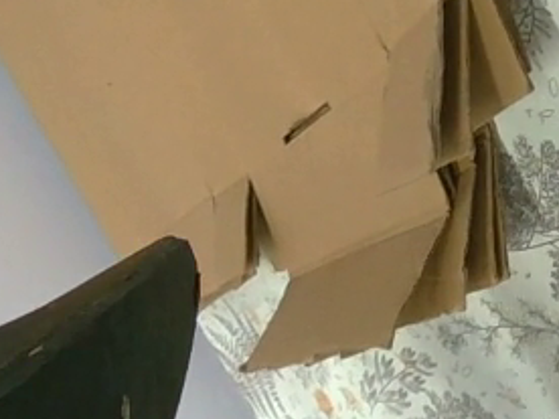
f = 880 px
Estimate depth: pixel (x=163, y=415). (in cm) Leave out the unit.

13.5

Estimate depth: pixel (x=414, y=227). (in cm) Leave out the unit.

35.9

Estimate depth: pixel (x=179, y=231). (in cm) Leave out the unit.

62.7

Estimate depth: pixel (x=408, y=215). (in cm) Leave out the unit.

36.1

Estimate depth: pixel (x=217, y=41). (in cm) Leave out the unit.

46.1

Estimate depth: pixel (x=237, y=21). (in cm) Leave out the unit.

43.4

